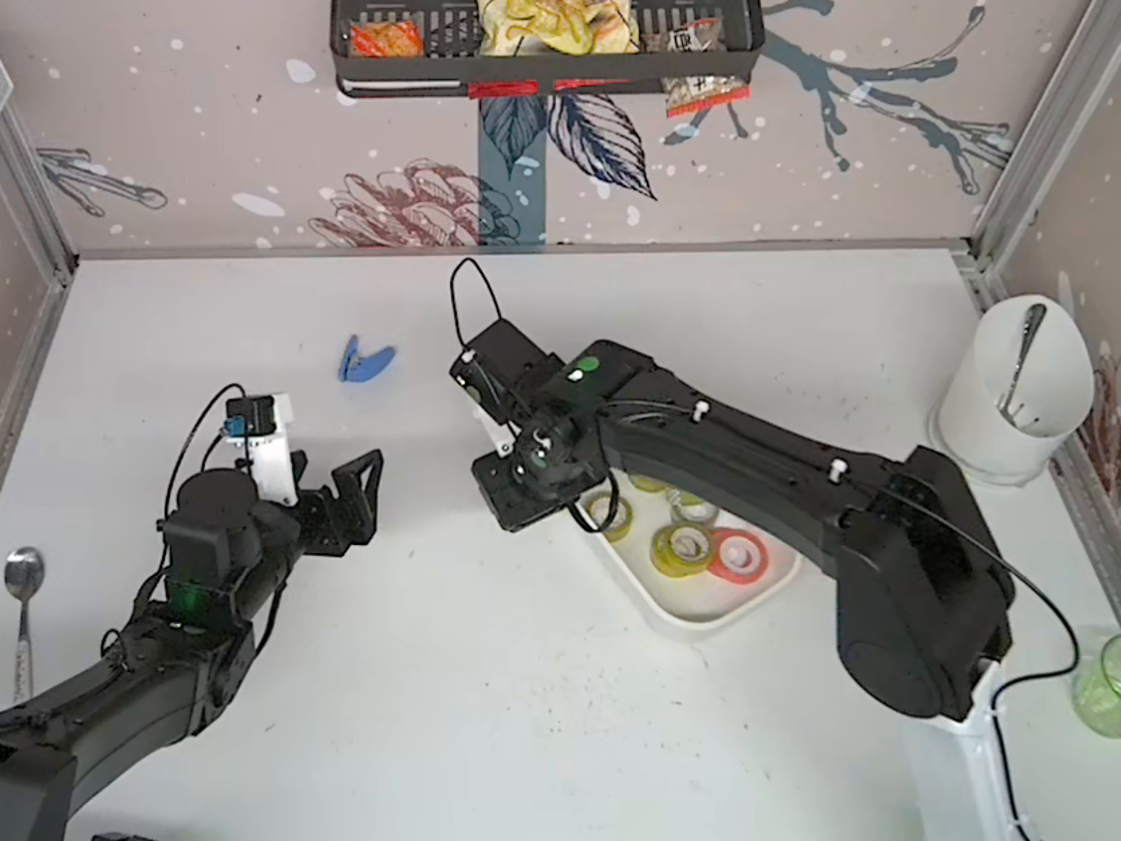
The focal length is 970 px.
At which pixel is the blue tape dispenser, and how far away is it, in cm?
(358, 370), 108.9 cm
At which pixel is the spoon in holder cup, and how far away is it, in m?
(1017, 413), 1.037 m
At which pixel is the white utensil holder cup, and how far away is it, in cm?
(1017, 395), 97.8 cm
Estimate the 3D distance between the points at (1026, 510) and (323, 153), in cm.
86.6
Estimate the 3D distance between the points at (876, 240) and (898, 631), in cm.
85.9
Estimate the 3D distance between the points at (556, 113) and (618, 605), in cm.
56.5
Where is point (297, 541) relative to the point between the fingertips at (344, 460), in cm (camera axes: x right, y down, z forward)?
-2.3, 5.1, -10.9
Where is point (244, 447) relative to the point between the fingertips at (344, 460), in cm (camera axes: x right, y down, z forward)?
-6.2, -2.6, -12.2
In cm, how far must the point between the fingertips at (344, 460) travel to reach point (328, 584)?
14.5
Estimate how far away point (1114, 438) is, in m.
1.041
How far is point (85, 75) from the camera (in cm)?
108.7
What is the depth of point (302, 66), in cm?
108.6
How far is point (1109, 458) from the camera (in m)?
1.051
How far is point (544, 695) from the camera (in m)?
0.873
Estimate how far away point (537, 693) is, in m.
0.875
